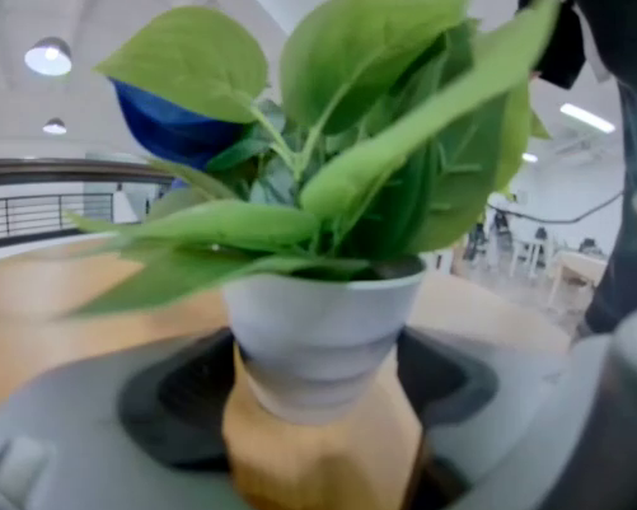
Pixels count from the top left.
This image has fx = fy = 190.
<question>What is the direct line distance between pixel (271, 332) and the white pot located at (321, 337) (centimeters)? A rough figure will do. Digits only.</question>
<answer>2</answer>
<question>Check: pixel (271, 332) nearer than 10cm to camera? (yes/no)</question>
<answer>yes</answer>
<question>I need to know: is the white pot located at (321, 337) over 10cm from the camera? (yes/no)</question>
<answer>no</answer>
<question>How far does the camera sit from pixel (305, 375) (centimeters)? A rough figure will do. Digits only.</question>
<answer>8</answer>
<question>I'm checking: pixel (291, 309) further than 20cm from the camera? (yes/no)</question>
<answer>no</answer>
<question>How far does pixel (313, 366) lie from the point of view of this shot (centimeters)? A rough figure will do. Digits only.</question>
<answer>8</answer>
<question>Along the viewing direction, how far away is pixel (277, 324) (centimeters)? A rough figure will do. Digits only.</question>
<answer>7</answer>
<question>At what distance from the camera does pixel (307, 378) appear (centimeters)? A rough figure will do. Digits only.</question>
<answer>8</answer>
